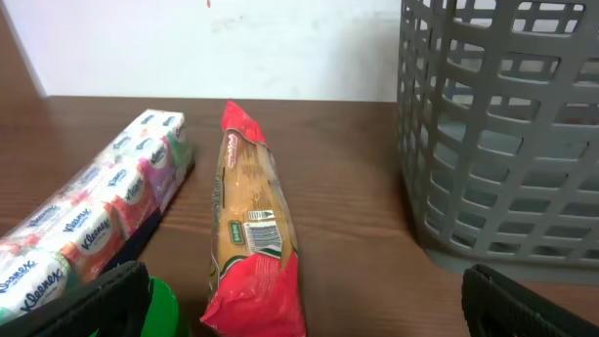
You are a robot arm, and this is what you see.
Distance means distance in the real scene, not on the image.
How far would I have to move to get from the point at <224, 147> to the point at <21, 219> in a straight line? Straight line: 9.0 in.
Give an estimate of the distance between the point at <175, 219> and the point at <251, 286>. About 6.5 in, straight-line.
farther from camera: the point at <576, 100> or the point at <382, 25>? The more distant is the point at <382, 25>.
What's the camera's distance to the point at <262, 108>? Roughly 22.6 in.
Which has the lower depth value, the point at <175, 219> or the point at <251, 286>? It looks like the point at <251, 286> is nearer.
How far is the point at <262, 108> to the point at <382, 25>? Just about 9.8 in.
